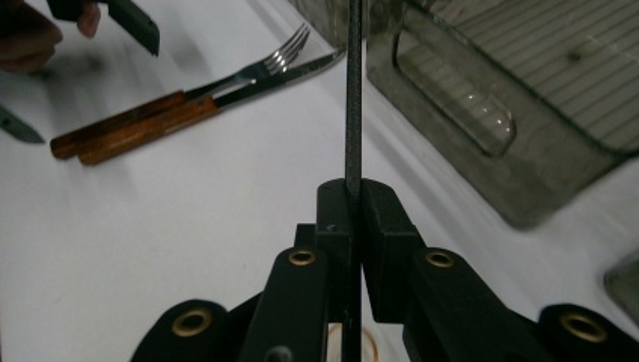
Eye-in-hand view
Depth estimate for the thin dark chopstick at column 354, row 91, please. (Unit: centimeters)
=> About 9.9 centimeters
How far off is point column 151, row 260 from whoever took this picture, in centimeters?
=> About 18.9 centimeters
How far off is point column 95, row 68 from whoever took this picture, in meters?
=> About 0.277 meters
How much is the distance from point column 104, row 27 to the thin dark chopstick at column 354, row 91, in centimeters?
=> About 31.8 centimeters
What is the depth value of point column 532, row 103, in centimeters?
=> About 12.5 centimeters
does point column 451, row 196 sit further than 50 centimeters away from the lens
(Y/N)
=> N
